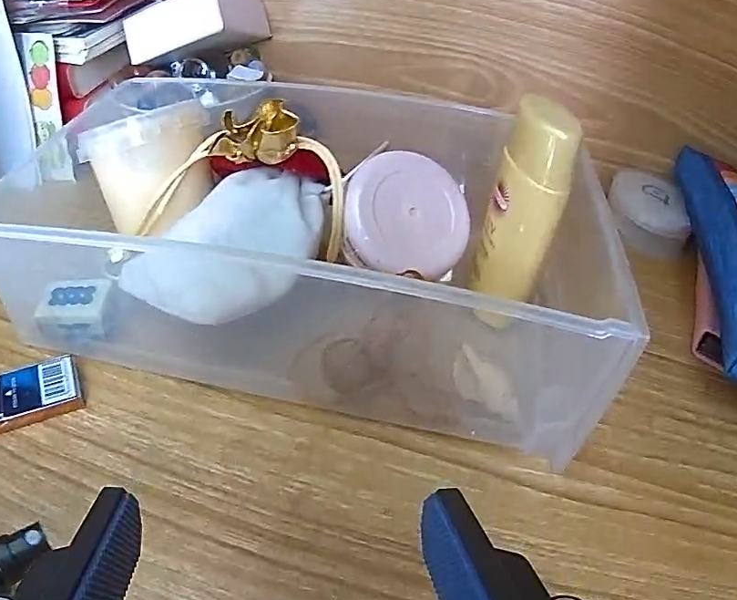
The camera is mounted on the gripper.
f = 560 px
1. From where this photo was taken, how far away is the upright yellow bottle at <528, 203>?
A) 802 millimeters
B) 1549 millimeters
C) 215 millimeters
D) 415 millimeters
C
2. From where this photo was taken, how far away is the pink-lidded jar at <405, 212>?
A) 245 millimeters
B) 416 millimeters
A
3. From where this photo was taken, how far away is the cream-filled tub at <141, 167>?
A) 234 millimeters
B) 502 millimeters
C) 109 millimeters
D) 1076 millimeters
A
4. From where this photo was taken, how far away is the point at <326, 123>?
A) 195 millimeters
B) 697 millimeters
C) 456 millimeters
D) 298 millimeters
D
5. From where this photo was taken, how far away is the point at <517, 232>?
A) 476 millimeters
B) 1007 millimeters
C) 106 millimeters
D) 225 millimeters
D
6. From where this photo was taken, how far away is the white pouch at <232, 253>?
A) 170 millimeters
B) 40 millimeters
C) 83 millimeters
A
